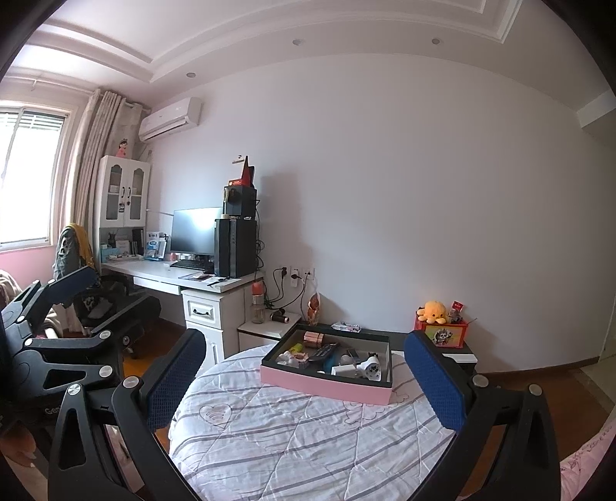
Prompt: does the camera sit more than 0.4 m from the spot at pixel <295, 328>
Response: Yes.

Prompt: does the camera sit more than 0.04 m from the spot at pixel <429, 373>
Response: Yes.

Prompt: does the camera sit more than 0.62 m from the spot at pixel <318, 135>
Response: Yes.

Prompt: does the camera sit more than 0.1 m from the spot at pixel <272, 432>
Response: Yes.

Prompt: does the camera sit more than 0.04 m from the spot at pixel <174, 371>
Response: Yes.

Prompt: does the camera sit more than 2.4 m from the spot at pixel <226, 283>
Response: No.

